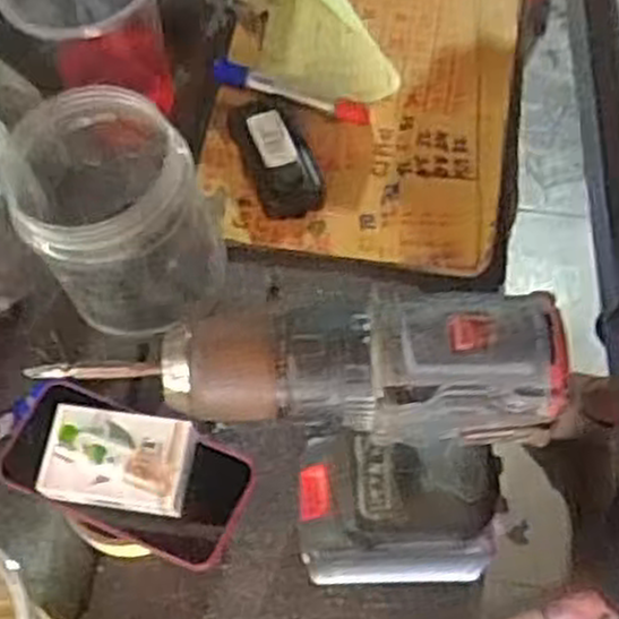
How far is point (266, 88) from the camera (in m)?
0.724
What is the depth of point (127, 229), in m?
0.566
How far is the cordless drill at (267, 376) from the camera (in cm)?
46.8
